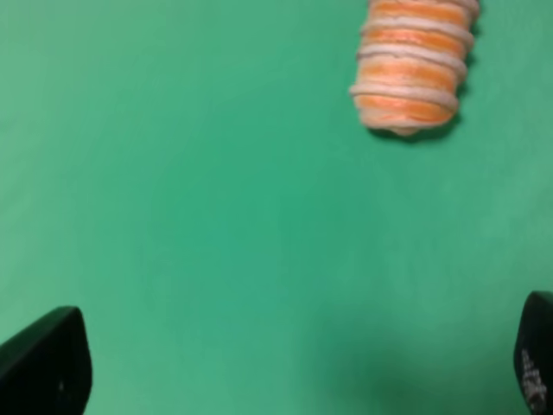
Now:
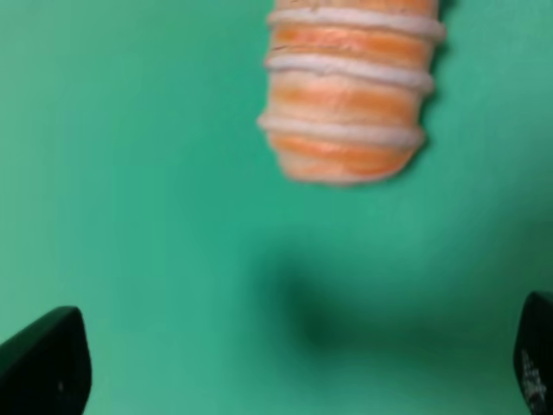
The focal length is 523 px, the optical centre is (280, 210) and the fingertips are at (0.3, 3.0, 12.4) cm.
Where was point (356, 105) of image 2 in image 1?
[418, 76]
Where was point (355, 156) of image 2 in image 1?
[415, 109]
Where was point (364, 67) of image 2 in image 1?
[424, 52]
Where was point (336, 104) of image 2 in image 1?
[405, 75]
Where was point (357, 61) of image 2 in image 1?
[420, 48]
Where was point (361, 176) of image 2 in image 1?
[418, 122]
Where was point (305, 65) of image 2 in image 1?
[387, 50]
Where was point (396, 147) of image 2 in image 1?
[442, 105]
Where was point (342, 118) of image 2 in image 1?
[409, 83]
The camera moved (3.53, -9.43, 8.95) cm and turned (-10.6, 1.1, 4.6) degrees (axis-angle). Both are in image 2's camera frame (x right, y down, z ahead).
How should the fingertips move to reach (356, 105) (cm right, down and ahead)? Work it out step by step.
Same point in image 1: (418, 76)
Lens distortion: small
Without the rotation = (418, 76) rotated by (10.6, -1.1, -4.6) degrees = (401, -44)
Disparity in y = -44 − 105 = -149 px
Pixels from centre = -44 − 210 = -254 px
Depth = (focal length × move down − pixels from centre × move ahead) / disparity = (523 × (-9.43) − (-254) × 8.95) / (-149) = (-4931.89 − (-2273.3)) / (-149) = -2658.59 / (-149) = 17.8 cm
Right of the camera = (x − centre x) × depth / focal length = (356 − 280) × 17.8 / 523 = 2.6 cm
Down from the camera = (y − centre y) × depth / focal length = (105 − 210) × 17.8 / 523 = -3.6 cm
Offset = (right, down, depth) − fingertips = (2.6, -3.6, 17.8) − (0.3, 3.0, 12.4) = (2.3, -6.6, 5.4) cm
Between the fingers? no
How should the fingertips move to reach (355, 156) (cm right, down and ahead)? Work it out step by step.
Same point in image 1: (415, 109)
Lens distortion: small
Without the rotation = (415, 109) rotated by (10.6, -1.1, -4.6) degrees = (399, -6)
Disparity in y = -6 − 156 = -162 px
Pixels from centre = -6 − 210 = -216 px
Depth = (focal length × move down − pixels from centre × move ahead) / disparity = (523 × (-9.43) − (-216) × 8.95) / (-162) = (-4931.89 − (-1933.2)) / (-162) = -2998.69 / (-162) = 18.5 cm
Right of the camera = (x − centre x) × depth / focal length = (355 − 280) × 18.5 / 523 = 2.7 cm
Down from the camera = (y − centre y) × depth / focal length = (156 − 210) × 18.5 / 523 = -1.9 cm
Offset = (right, down, depth) − fingertips = (2.7, -1.9, 18.5) − (0.3, 3.0, 12.4) = (2.4, -4.9, 6.1) cm
Between the fingers? no
